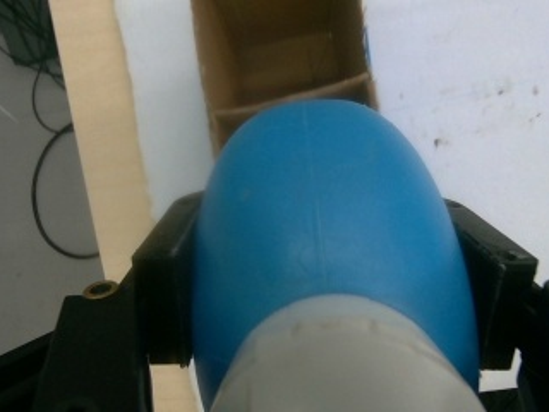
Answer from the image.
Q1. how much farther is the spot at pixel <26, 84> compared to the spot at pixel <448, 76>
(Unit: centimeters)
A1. 79.2

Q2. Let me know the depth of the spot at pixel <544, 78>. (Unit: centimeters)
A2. 35.1

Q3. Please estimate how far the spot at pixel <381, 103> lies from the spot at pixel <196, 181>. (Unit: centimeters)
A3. 20.9

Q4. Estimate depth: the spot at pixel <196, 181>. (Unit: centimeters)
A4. 40.6

